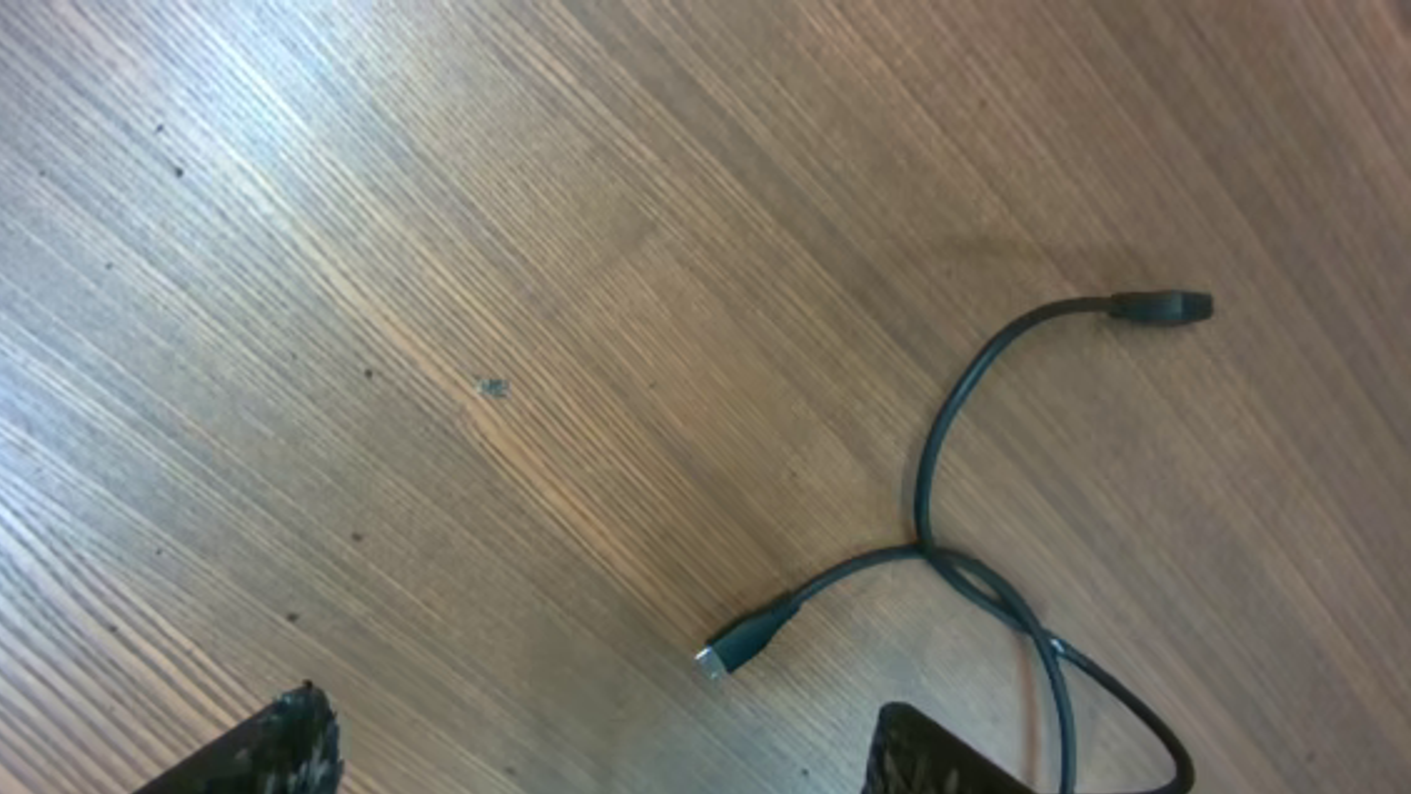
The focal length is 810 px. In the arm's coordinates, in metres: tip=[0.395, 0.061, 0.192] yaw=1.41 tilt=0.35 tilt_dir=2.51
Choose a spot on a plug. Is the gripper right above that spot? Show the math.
Plug: at (1165, 308)
Spot straight below the gripper: (518, 463)
Gap right in the image ≈ 0.262 m
Gap up in the image ≈ 0.061 m
Image right, in the arm's axes = (cos(yaw), sin(yaw)) = (cos(1.41), sin(1.41)) = (0.160, 0.987)
Image up, in the arm's axes = (-sin(yaw), cos(yaw)) = (-0.987, 0.160)
Move = gap right × image right + gap up × image up = 0.262 × (0.160, 0.987) + 0.061 × (-0.987, 0.160) = (-0.018, 0.268) m
Goal = tip + move = (0.395, 0.061) + (-0.018, 0.268) = (0.377, 0.329) m
Distance to move = √((-0.018)² + 0.268²) = 0.269 m
Lined up (within 0.02 m)? 0.269 ≥ 0.02, so no
